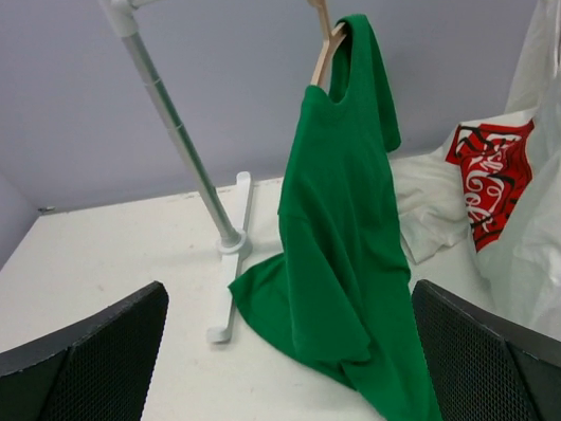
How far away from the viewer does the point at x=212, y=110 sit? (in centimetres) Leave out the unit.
80.5
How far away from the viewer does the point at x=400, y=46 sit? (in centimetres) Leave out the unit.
67.6
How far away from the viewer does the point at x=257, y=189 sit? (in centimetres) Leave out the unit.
83.8
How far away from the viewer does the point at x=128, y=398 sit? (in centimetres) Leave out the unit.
11.3
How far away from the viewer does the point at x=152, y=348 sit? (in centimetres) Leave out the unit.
13.3
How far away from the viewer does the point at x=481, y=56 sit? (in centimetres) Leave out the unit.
66.9
